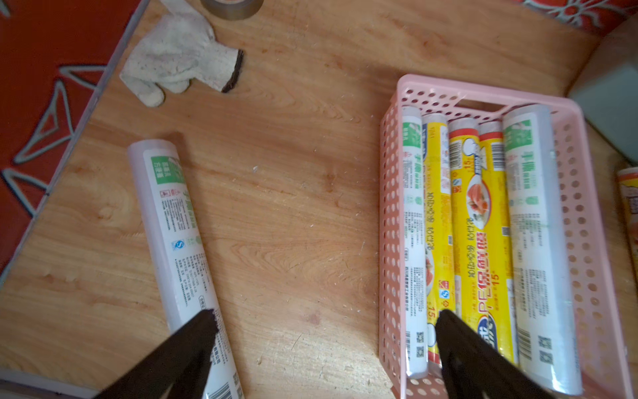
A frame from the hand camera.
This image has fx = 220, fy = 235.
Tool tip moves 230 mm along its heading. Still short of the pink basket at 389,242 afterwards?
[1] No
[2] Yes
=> [1]
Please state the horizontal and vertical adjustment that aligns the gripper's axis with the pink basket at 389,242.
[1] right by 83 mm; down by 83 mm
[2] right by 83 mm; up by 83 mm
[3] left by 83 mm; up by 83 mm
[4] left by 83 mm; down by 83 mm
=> [1]
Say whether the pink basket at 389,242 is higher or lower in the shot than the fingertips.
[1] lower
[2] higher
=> [2]
